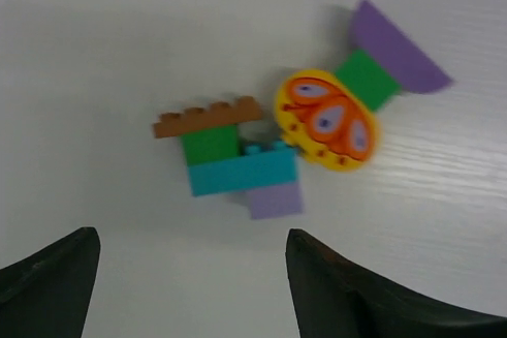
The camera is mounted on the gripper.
> To stop the purple brick at (278, 201) from being pushed sideways into the green brick at (360, 72), which side of the purple brick at (278, 201) should a stopper go on, left or right, as the camera sees it?
(A) right
(B) left
A
> If a printed copy of the photo were rotated by 180 degrees once, where would the green brick at (360, 72) be, right or left?
(A) left
(B) right
A
